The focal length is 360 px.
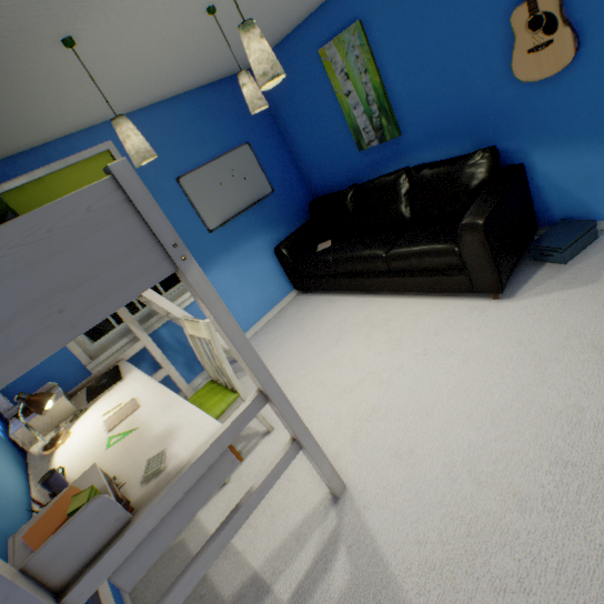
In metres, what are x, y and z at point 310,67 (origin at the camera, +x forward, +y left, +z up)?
(3.47, -0.09, 2.36)

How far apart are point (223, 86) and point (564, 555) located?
4.48 m

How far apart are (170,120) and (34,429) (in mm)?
2844

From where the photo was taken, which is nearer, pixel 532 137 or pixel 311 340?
pixel 532 137

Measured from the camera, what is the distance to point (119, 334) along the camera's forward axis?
3.32m

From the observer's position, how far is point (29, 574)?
1178 millimetres

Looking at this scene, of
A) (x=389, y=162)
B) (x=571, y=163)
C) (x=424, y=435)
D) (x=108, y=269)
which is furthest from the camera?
(x=389, y=162)

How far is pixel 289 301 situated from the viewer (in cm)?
444

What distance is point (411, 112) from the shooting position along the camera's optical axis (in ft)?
10.2

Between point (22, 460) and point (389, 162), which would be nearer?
point (22, 460)

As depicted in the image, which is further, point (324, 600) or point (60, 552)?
point (324, 600)

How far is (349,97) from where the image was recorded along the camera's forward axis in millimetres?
3362

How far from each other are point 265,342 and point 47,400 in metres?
2.02

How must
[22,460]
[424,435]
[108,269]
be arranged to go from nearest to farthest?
[108,269] → [424,435] → [22,460]

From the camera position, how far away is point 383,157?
11.7 ft

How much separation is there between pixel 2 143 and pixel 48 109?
1.55 feet

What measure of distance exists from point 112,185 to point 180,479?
1116 millimetres

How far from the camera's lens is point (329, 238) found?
4148 millimetres

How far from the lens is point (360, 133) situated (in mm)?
3532

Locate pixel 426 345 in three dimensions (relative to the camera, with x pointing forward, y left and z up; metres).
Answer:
(2.58, -0.92, -0.32)

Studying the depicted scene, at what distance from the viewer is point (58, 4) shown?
1359 mm

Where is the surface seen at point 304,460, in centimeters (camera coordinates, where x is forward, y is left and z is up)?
(226, -2, -98)

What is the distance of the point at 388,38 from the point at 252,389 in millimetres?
3201
